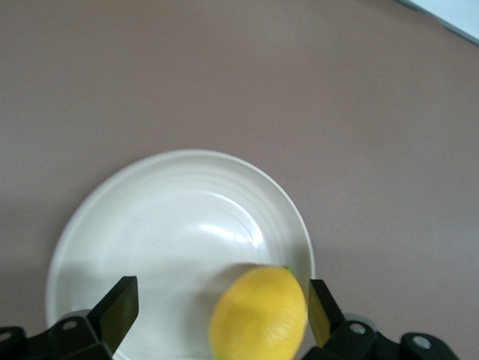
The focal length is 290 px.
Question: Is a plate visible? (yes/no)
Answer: Yes.

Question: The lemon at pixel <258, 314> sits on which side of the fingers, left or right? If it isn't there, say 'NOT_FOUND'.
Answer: Right.

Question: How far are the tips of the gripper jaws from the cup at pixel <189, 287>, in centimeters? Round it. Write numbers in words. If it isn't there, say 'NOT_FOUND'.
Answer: NOT_FOUND

